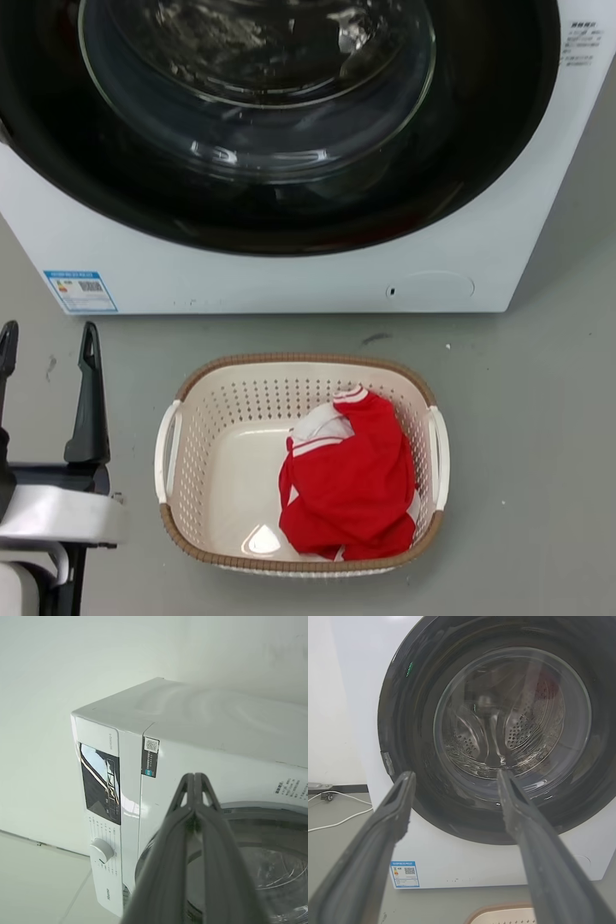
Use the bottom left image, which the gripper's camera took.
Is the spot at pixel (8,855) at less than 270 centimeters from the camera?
yes

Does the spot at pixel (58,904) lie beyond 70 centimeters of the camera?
yes

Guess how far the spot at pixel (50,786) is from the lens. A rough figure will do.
Looks like 135 centimeters.

